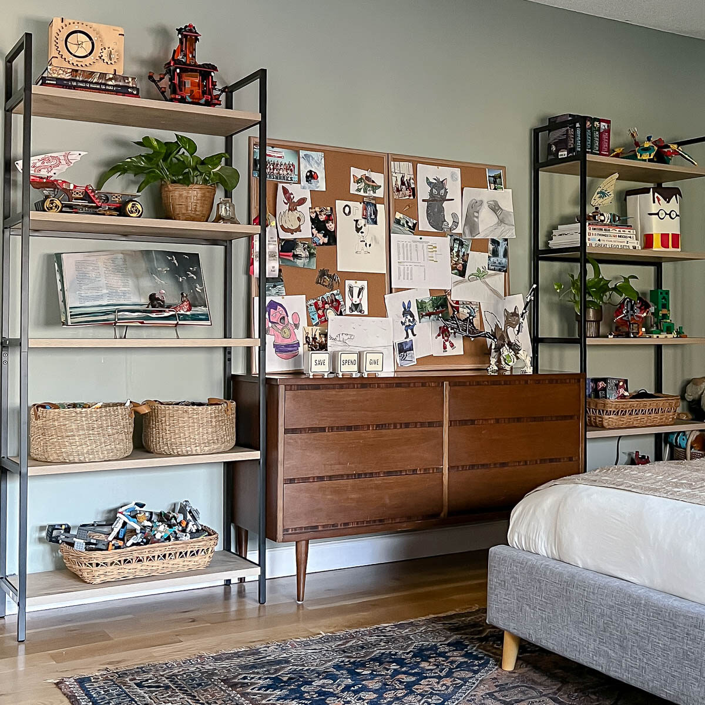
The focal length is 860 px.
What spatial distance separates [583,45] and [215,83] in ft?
6.64

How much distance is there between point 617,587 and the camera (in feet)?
7.02

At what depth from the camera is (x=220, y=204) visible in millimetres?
3168

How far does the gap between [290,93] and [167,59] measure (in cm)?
52

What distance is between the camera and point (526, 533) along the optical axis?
2477 mm

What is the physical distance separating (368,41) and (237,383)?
5.20ft

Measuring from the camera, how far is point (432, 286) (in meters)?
3.83

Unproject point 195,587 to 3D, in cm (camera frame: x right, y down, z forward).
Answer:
(-61, 91, 335)

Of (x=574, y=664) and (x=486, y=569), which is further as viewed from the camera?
(x=486, y=569)

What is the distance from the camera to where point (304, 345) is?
11.6 ft

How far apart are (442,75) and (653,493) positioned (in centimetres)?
236

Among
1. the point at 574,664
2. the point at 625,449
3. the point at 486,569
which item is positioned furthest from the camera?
the point at 625,449

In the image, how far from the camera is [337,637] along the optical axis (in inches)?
109

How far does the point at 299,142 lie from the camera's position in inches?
140

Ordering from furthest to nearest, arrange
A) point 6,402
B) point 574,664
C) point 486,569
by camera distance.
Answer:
point 486,569, point 6,402, point 574,664

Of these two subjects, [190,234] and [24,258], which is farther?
[190,234]

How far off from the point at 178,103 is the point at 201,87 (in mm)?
111

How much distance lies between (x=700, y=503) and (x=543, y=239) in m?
2.29

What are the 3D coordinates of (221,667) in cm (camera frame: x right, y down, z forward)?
(-38, 92, 251)

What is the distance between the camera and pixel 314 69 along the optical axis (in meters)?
3.59

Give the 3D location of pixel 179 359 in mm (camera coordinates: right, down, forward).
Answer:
(-672, 29, 3350)

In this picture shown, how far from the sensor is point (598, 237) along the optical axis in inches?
160

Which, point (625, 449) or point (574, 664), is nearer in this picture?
point (574, 664)
